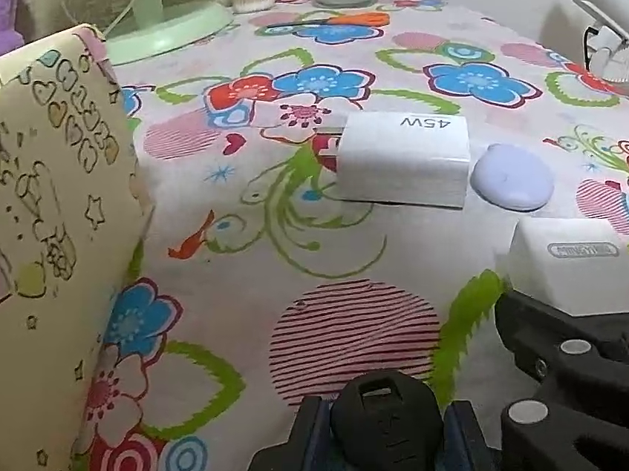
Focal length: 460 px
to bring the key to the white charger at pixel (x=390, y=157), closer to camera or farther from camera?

farther

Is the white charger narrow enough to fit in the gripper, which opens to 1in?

No

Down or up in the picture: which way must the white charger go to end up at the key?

down

